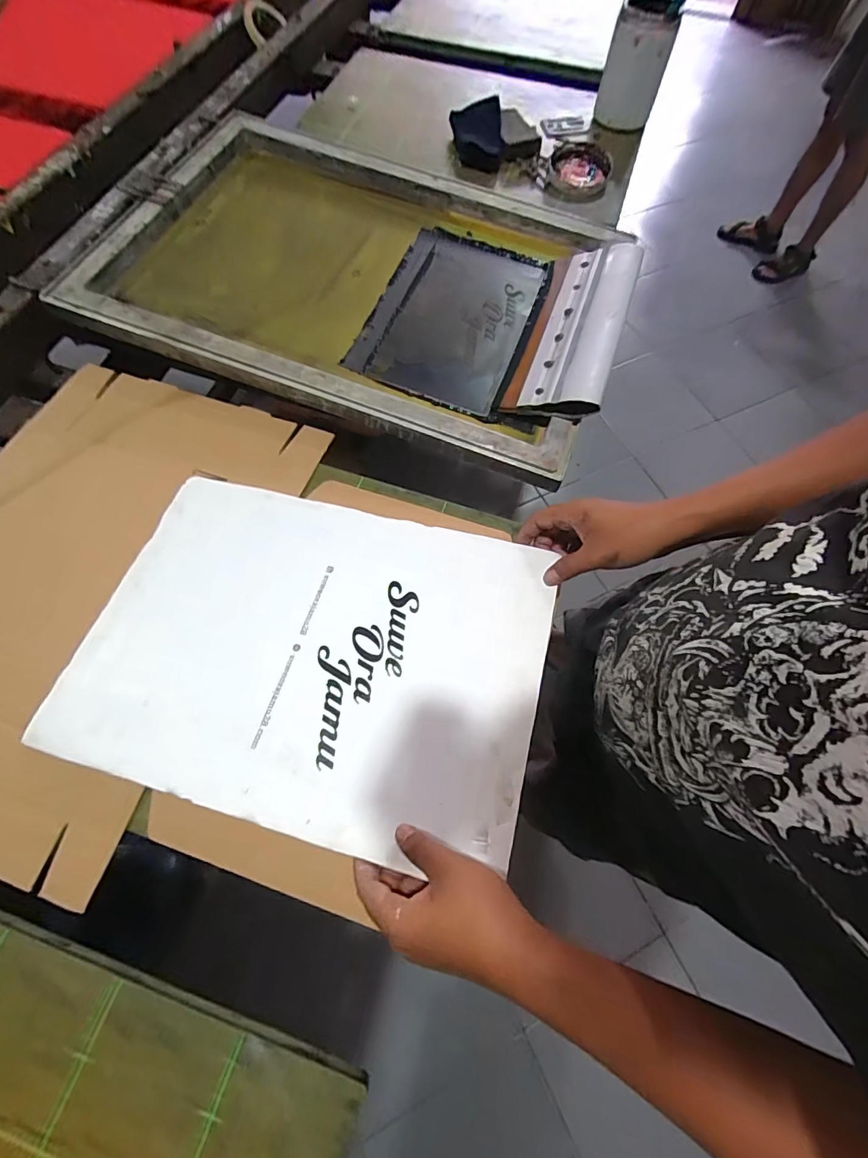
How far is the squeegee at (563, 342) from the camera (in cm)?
60.5
